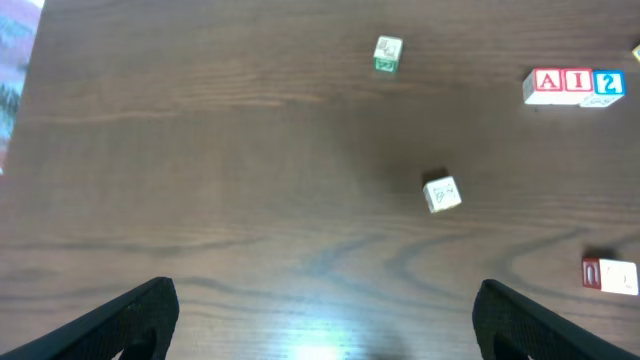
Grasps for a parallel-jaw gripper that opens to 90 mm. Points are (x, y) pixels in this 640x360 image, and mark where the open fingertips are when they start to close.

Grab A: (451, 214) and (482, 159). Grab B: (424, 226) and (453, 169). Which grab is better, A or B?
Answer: B

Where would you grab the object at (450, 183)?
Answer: [[417, 203], [461, 190]]

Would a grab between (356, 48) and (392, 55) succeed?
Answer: No

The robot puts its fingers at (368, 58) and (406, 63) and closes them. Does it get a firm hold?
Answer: Yes

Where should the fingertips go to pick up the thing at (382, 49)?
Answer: [[368, 55], [407, 62]]

